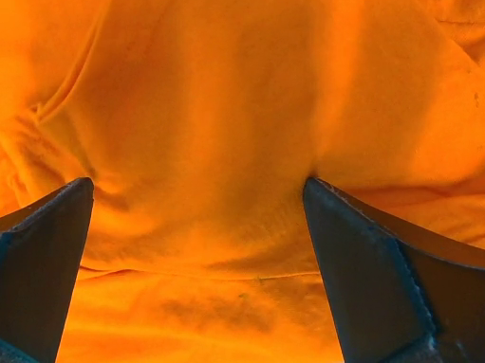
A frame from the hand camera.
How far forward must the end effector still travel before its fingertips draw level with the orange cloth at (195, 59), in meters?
about 0.030 meters
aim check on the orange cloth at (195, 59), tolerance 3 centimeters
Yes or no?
no
